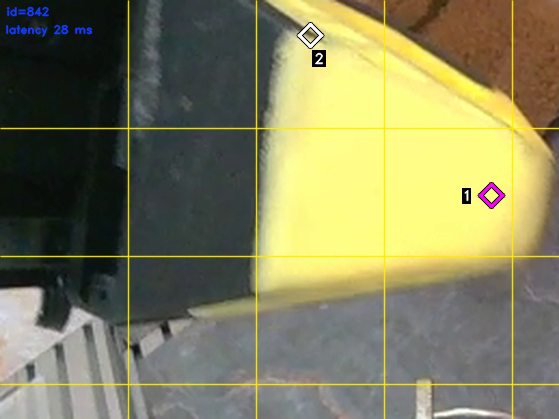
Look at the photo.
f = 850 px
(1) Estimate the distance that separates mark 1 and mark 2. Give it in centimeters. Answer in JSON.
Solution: {"result_cm": 3.1}
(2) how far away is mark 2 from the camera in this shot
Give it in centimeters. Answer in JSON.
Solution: {"result_cm": 11.1}
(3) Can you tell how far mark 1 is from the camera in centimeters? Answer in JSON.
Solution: {"result_cm": 10.8}
